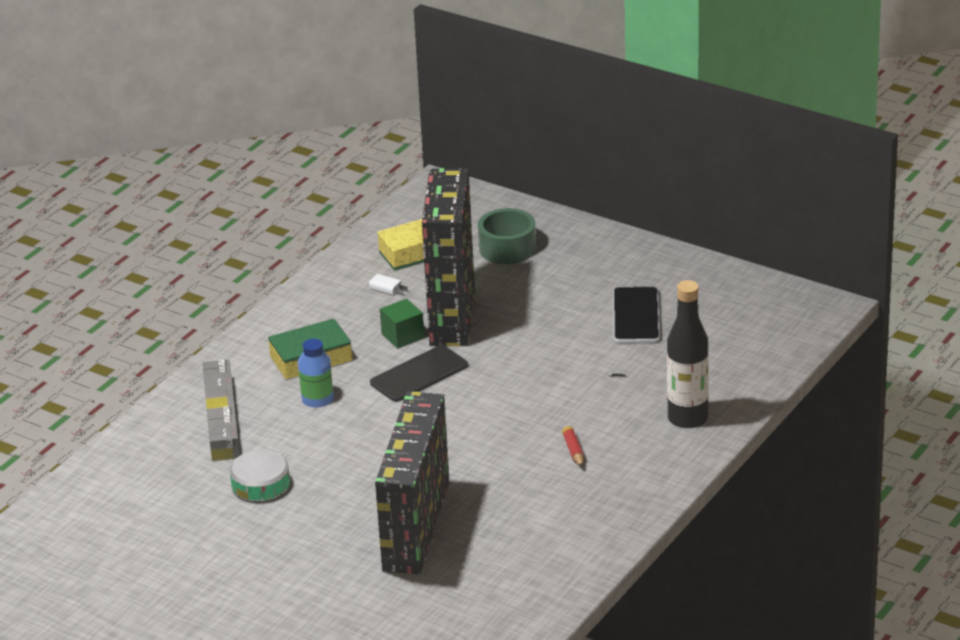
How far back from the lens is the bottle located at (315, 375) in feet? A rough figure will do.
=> ~14 ft
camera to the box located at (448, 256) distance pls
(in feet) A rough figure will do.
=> ~14 ft
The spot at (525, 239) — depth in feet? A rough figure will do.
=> ~15 ft
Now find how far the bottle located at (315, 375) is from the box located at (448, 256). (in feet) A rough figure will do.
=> ~1 ft
